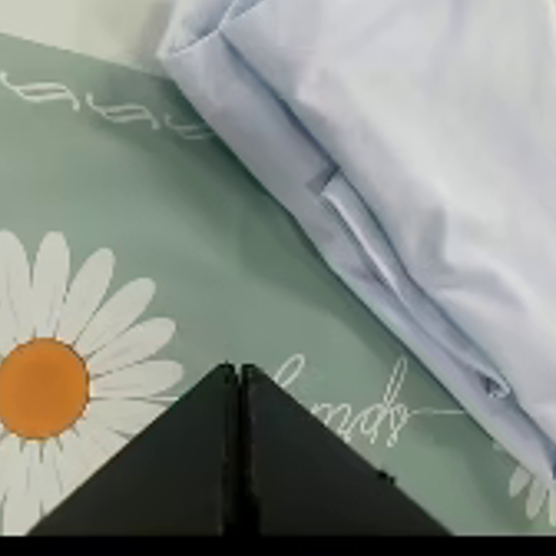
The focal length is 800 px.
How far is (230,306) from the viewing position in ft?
1.142

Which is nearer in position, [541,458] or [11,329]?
[11,329]

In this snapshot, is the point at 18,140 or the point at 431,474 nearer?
the point at 18,140

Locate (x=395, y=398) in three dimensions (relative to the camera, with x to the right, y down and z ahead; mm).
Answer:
(59, 61, 401)

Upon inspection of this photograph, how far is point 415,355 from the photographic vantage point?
0.409 metres

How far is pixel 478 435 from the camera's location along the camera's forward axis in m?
0.435

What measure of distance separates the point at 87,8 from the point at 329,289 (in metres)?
0.165

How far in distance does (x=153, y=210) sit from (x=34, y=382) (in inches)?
3.34

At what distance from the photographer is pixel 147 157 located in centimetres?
32.9

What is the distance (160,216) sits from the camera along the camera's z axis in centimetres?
33.0

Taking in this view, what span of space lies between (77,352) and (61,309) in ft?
0.059

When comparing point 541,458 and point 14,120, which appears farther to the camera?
point 541,458

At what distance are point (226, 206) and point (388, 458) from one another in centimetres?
15.1

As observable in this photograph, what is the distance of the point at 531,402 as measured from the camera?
0.399 meters

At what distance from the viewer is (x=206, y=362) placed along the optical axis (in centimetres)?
33.9

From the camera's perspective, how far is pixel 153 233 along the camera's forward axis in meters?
0.328

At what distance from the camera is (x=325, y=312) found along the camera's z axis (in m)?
0.379

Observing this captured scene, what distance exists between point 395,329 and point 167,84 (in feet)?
0.537

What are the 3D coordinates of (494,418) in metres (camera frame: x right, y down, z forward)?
(0.116, 0.075, 0.430)

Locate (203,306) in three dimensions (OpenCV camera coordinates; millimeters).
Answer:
(-32, 12, 340)
